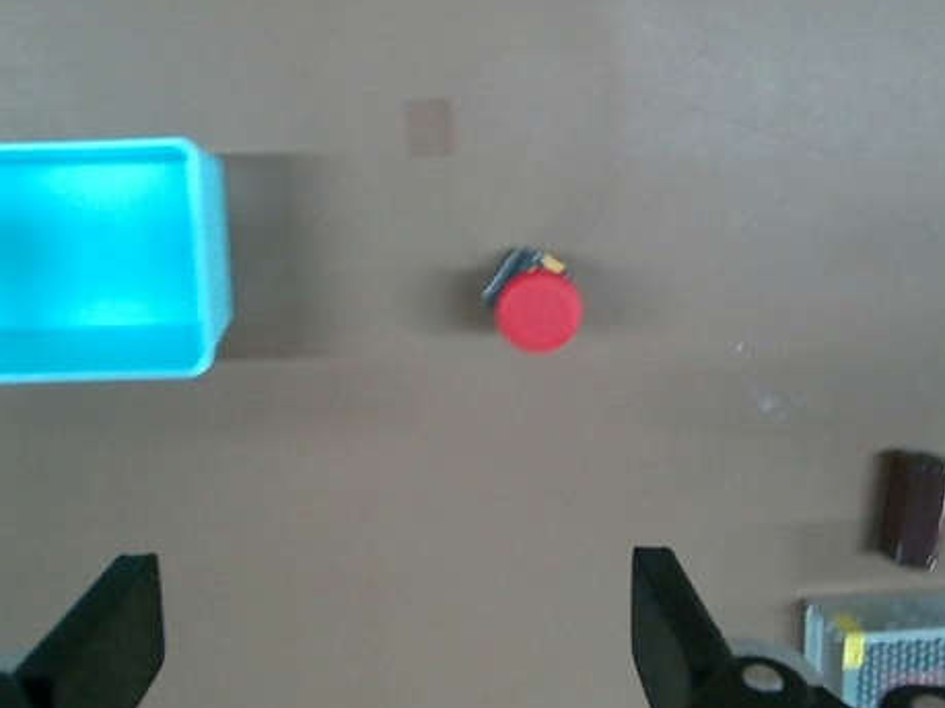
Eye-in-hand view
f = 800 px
Q1. From the camera's view, which way would the red button at (538, 305) have to be slid to move it toward the gripper, left or right?
A1. left

Q2. Which direction in the camera image, left or right, would you advise sending the gripper so it ends up farther from the red button at (538, 305)?
A2. left

